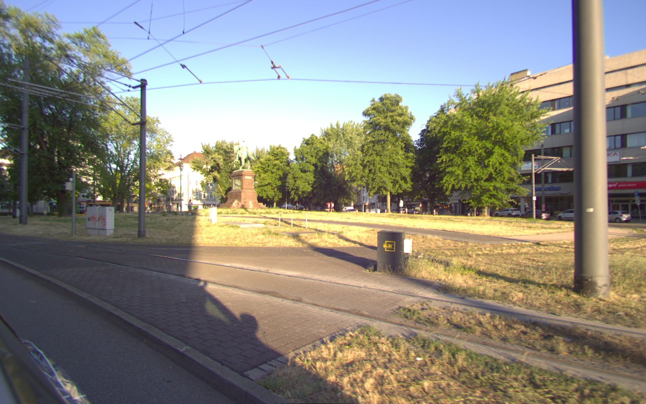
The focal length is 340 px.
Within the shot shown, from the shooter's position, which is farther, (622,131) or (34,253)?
(622,131)

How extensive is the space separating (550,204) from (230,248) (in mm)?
66472

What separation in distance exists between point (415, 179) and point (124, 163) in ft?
177

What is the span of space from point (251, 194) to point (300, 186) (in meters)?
13.3

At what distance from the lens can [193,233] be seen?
17.8 m

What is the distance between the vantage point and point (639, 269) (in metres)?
6.24

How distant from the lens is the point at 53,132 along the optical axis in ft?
105

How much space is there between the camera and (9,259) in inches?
360

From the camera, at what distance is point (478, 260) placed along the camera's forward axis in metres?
9.36

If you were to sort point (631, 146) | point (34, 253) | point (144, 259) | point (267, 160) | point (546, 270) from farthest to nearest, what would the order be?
1. point (267, 160)
2. point (631, 146)
3. point (34, 253)
4. point (144, 259)
5. point (546, 270)

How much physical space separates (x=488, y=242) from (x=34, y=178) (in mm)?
40101

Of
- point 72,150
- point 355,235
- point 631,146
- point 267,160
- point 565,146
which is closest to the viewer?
point 355,235

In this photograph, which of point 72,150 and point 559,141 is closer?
point 72,150

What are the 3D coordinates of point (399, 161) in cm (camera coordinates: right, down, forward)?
(1076, -508, 4457)

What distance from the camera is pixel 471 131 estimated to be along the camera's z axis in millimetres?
36953

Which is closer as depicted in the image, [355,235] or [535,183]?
[355,235]

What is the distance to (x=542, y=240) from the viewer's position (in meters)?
14.7

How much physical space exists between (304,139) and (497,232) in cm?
5194

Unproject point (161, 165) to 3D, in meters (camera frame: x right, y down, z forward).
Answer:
(-31.17, -6.87, 66.84)

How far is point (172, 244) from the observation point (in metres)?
13.3

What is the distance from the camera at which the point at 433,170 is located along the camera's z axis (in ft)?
153

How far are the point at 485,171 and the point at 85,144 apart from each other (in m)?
43.7

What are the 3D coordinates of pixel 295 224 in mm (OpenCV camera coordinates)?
(-1563, 1605, 23173)
